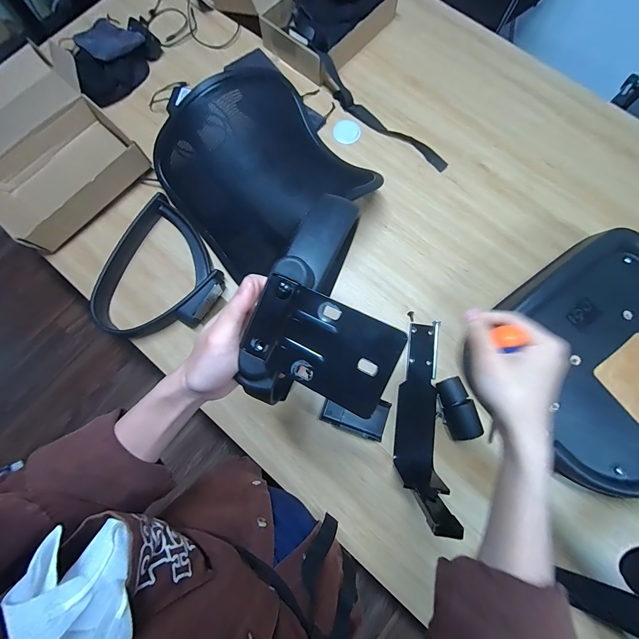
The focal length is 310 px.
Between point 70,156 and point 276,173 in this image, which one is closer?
point 276,173

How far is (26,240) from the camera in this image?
2.136 ft

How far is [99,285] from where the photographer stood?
2.137 ft

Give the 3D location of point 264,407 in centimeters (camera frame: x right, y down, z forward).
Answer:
(-11.1, 17.7, 62.4)

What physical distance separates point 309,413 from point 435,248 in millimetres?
458

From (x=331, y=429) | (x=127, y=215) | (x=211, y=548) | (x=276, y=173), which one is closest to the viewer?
(x=211, y=548)

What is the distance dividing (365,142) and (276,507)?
2.602ft

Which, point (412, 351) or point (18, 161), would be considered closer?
point (412, 351)

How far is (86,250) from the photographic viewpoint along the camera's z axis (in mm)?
758

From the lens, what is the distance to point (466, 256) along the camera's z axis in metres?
0.698

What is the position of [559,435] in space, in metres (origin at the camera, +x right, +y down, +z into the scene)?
(0.434, 0.209, 0.560)

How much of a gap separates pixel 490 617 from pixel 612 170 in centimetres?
98.3

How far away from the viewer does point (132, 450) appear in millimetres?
298

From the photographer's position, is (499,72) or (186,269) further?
(499,72)

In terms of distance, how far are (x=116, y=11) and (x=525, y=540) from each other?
1424mm

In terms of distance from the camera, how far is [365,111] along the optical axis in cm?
78.3

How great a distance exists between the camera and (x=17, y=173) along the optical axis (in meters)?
0.746

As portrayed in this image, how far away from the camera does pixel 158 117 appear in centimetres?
80.4

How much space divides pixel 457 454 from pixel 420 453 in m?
0.068

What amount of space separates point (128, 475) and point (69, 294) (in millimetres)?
1610

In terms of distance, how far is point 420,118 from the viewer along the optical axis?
777 mm

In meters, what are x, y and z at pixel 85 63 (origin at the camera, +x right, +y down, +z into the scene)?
(-0.544, -0.594, 0.719)

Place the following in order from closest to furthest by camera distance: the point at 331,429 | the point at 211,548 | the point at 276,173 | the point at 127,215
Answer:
the point at 211,548 < the point at 331,429 < the point at 276,173 < the point at 127,215
